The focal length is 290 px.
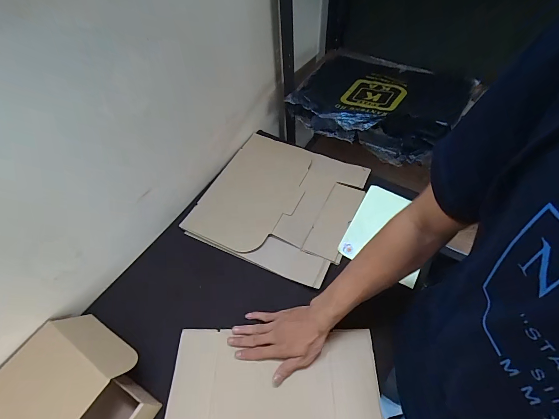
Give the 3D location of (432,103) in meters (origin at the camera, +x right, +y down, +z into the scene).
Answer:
(0.399, -0.276, 0.762)

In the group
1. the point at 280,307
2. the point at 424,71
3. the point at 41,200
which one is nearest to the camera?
the point at 280,307

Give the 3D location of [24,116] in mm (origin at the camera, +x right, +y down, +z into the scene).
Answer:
(-457, -167, 523)

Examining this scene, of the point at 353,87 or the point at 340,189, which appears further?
the point at 353,87

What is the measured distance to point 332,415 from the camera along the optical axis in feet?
1.516

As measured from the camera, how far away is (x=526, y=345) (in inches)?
7.46

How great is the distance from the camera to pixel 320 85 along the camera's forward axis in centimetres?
85.6

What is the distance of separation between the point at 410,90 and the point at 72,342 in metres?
0.935

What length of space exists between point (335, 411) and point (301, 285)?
0.211 m

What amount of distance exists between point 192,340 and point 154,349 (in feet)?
0.218

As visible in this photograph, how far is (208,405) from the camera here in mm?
488

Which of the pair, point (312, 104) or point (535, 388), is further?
point (312, 104)

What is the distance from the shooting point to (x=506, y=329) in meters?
0.203

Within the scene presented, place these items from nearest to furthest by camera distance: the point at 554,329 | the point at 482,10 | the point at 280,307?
1. the point at 554,329
2. the point at 280,307
3. the point at 482,10

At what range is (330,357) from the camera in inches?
20.01

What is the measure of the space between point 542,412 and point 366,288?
0.830 feet

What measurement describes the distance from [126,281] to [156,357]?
176 millimetres

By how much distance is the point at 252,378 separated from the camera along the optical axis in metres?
0.509

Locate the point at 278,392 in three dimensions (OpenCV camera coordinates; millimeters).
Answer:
(-2, 308, 490)

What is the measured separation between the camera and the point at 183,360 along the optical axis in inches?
20.60

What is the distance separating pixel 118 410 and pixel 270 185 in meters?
0.517

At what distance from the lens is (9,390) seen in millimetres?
468

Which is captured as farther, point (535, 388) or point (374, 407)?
point (374, 407)
